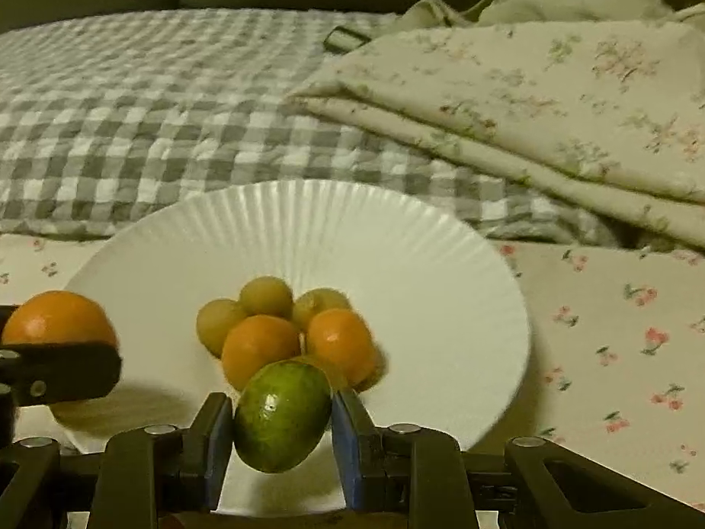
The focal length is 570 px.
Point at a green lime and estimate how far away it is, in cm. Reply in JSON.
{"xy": [281, 415], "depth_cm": 13.5}
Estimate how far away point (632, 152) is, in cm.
31.2
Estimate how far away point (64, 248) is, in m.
0.362
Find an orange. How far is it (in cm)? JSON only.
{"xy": [58, 319], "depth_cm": 17.9}
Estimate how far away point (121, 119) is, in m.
0.390
